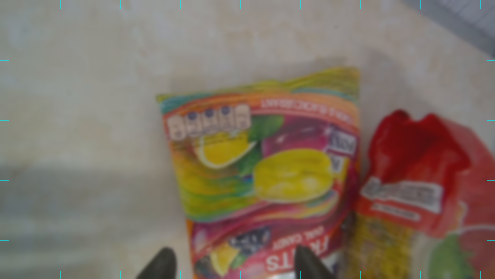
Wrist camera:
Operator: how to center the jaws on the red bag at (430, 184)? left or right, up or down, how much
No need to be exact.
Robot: right 0.11 m, up 0.02 m
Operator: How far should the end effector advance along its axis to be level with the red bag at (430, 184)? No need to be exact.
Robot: 0.02 m
